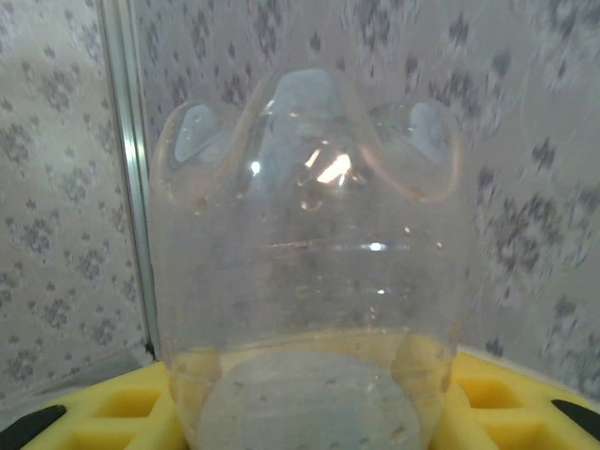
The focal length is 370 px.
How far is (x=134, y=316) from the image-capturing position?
2.138 ft

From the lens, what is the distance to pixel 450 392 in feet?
0.22

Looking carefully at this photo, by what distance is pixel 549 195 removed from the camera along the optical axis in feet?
0.65

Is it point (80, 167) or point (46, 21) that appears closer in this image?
point (46, 21)

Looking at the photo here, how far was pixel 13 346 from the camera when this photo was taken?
52.9 centimetres

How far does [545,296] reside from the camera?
0.21 m

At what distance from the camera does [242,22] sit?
1.128ft

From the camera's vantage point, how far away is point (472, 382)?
0.07 meters

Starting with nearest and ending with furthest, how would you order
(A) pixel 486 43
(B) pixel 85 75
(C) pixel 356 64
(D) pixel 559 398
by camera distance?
(D) pixel 559 398
(A) pixel 486 43
(C) pixel 356 64
(B) pixel 85 75

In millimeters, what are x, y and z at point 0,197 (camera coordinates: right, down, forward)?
(-393, -37, 474)

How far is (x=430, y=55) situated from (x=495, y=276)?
0.475 feet

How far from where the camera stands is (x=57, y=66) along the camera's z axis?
479 millimetres

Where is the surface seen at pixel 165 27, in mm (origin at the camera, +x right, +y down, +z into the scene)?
(-165, -241, 442)

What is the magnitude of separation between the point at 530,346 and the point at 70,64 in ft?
1.97

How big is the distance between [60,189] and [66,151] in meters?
0.06

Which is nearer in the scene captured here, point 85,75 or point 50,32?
point 50,32

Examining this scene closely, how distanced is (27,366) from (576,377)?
26.68 inches

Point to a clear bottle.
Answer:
[309, 262]
